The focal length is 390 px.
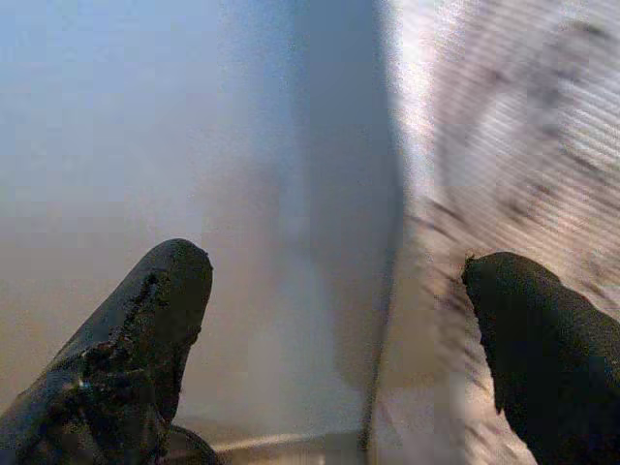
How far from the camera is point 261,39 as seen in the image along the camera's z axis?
0.231 metres

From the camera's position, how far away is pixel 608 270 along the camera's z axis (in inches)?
3.77

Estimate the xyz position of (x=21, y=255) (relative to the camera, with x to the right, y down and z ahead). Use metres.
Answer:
(-0.231, 0.022, 0.312)

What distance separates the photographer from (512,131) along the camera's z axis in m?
0.095

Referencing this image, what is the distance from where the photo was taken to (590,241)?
95 millimetres

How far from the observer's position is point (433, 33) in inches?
3.97

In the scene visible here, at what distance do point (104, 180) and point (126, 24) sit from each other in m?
0.112

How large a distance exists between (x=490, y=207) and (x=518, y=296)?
0.029m

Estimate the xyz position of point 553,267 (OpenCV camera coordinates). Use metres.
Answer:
(0.062, 0.010, 0.100)

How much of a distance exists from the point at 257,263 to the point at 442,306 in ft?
0.863

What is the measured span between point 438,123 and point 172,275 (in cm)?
7.7

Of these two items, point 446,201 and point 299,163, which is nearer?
point 446,201

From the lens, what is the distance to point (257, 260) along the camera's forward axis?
0.359 m

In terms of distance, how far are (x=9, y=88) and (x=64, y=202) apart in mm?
87

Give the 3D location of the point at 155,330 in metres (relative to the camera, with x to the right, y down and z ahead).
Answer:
(-0.028, 0.018, 0.070)

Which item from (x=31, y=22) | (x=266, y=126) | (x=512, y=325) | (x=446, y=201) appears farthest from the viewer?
(x=266, y=126)

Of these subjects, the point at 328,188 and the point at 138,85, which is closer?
the point at 138,85

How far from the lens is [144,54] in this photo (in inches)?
8.91

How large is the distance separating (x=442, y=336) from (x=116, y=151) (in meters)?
0.242

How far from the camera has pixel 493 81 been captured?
95 mm

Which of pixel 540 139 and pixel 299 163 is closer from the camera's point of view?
pixel 540 139

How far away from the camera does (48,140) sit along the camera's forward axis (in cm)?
25.3

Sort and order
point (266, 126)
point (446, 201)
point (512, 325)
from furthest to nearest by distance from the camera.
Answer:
1. point (266, 126)
2. point (446, 201)
3. point (512, 325)
